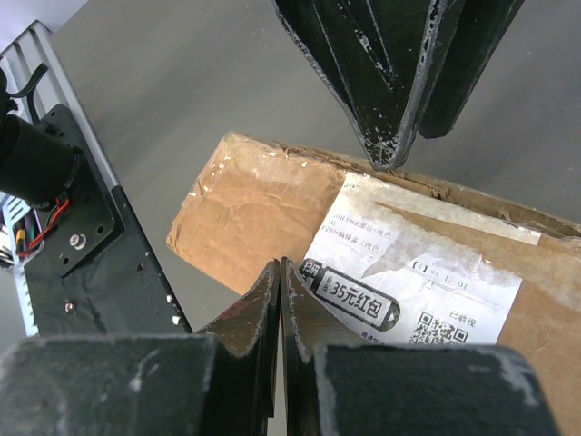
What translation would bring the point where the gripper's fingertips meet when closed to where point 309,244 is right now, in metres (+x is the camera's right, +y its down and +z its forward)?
(0.012, -0.010, 0.001)

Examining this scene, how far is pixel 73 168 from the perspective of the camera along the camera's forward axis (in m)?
0.325

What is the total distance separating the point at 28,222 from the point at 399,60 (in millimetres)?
372

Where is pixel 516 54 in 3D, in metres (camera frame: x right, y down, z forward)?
(0.141, -0.104, 0.219)

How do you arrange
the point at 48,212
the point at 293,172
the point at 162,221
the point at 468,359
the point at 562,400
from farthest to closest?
the point at 48,212, the point at 162,221, the point at 293,172, the point at 562,400, the point at 468,359

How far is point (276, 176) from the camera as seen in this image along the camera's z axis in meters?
0.166

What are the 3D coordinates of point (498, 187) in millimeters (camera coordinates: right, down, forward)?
(116, -19, 197)

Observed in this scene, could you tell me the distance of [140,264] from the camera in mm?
274

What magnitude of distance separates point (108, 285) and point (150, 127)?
0.480 feet

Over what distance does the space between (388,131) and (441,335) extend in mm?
74

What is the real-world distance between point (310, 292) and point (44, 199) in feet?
1.026

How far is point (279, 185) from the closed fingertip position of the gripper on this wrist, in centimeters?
3.9

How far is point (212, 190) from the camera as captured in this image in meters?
0.177

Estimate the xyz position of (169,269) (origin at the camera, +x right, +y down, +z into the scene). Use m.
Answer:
(-0.090, 0.036, 0.264)

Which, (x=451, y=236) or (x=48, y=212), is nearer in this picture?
(x=451, y=236)

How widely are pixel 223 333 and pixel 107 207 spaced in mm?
263

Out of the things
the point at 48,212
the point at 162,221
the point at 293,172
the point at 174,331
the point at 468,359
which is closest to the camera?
the point at 468,359

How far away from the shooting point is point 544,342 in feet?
0.351

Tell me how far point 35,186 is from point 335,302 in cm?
29.5

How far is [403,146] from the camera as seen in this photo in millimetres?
131

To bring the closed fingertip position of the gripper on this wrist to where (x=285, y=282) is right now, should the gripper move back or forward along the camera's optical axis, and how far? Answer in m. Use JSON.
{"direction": "back", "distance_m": 0.032}

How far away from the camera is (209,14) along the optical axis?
351 mm

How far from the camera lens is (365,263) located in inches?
5.42

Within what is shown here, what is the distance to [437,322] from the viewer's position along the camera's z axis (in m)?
0.120

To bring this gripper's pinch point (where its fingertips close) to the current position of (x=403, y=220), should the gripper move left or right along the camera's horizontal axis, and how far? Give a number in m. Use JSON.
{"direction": "right", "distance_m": 0.047}

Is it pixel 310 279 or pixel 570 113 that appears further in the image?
pixel 570 113

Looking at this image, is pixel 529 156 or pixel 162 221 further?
pixel 162 221
